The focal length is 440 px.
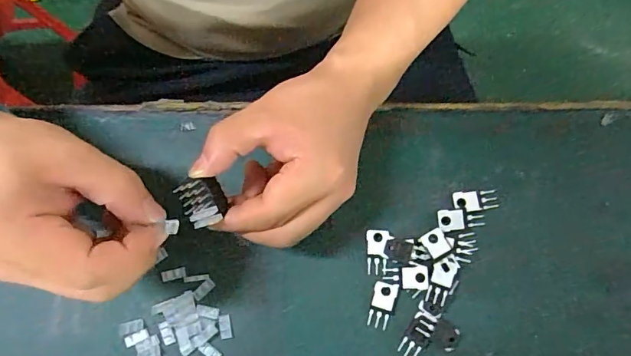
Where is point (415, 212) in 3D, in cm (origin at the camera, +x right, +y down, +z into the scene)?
(7.1, 2.4, 31.5)

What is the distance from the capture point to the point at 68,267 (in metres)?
0.209

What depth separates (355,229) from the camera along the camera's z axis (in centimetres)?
31.7

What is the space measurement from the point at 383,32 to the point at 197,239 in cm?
19.2

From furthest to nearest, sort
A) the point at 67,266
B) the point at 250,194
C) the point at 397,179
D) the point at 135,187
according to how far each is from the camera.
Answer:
the point at 397,179 → the point at 250,194 → the point at 135,187 → the point at 67,266

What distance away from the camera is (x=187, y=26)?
401mm

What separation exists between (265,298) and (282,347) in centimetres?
3.5

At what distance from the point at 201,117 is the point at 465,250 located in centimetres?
21.6

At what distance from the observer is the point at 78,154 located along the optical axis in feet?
0.775

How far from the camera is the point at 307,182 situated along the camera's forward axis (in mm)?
252

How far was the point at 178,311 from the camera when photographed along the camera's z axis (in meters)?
0.308

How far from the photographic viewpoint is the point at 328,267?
1.033ft

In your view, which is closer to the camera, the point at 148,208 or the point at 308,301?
the point at 148,208

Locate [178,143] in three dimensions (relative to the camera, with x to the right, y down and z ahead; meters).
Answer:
(-0.104, -0.026, 0.337)

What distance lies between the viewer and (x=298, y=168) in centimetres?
25.2

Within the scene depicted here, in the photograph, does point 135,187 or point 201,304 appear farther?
point 201,304

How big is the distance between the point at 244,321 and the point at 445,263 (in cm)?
14.4

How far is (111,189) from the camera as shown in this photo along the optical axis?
0.237 meters

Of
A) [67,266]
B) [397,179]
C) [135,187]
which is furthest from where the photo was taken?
[397,179]

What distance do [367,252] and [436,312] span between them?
0.061 m

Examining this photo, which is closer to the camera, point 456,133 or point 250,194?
point 250,194

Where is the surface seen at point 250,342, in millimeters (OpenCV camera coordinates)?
(-45, 113, 306)

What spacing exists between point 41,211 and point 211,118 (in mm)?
149
